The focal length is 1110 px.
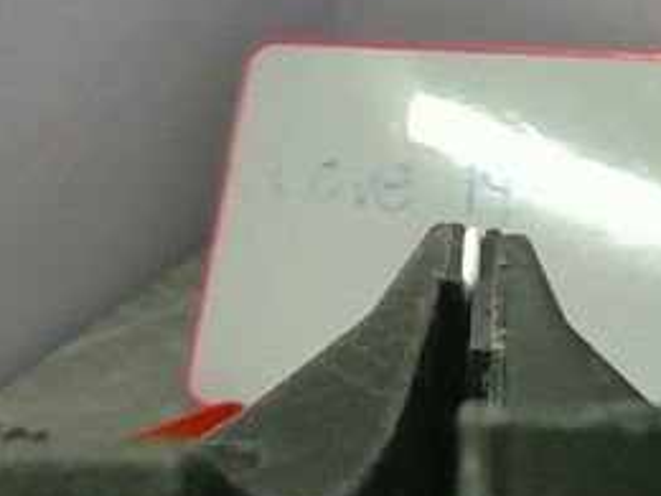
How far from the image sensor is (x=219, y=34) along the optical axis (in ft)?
3.276

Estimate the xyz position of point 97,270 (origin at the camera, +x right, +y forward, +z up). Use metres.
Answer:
(-0.196, 1.019, -0.016)

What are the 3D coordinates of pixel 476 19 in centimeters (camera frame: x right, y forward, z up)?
(12.7, 93.5, 19.7)

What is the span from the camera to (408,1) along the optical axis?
39.17 inches

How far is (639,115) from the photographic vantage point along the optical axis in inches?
30.18

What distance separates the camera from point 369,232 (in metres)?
0.852

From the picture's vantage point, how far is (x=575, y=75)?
793mm

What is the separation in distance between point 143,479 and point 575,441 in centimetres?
1.3

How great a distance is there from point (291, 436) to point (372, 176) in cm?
77.6

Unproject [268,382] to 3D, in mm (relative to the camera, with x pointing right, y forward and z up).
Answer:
(-43, 872, -99)

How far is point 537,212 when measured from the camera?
2.597 feet

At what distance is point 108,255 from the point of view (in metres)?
1.021

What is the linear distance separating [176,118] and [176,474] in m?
0.984

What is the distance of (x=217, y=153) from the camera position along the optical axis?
1.059 metres

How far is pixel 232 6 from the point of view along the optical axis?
3.262ft
